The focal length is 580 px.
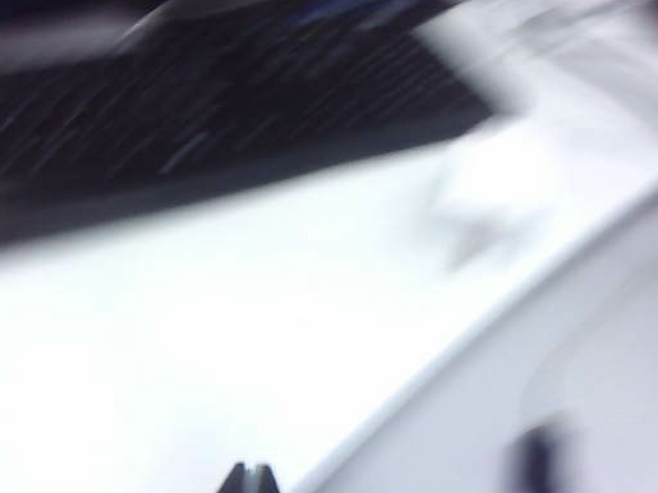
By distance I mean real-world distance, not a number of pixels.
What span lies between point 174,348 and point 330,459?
0.260 ft

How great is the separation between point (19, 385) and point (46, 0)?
37.0 centimetres

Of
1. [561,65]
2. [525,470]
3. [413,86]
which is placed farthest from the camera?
[561,65]

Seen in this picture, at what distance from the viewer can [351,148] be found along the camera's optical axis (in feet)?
1.047

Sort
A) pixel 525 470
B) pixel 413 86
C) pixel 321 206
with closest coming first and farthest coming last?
pixel 525 470 → pixel 321 206 → pixel 413 86

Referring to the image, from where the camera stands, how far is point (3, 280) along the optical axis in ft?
0.869

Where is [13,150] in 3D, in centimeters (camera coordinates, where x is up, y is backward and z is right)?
(4.9, -29.3, -16.2)

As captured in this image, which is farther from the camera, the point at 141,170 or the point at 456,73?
the point at 456,73

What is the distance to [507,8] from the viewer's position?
0.488 meters

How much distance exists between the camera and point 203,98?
322mm

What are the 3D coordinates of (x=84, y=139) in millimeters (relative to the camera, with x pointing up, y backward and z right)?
(56, -299, -127)

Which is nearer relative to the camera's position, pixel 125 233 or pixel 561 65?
pixel 125 233

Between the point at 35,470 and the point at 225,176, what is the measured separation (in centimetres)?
15.4

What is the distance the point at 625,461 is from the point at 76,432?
23.4 cm

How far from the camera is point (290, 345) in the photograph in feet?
0.798

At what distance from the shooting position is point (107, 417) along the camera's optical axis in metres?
0.218

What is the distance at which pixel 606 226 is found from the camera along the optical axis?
306 millimetres

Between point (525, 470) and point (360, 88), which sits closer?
point (525, 470)

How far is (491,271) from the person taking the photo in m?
0.278

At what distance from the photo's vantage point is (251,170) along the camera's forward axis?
297 mm

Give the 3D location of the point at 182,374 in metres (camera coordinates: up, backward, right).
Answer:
(-0.052, -0.232, -0.059)

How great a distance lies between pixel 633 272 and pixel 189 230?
250mm

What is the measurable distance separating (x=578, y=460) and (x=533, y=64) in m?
0.279
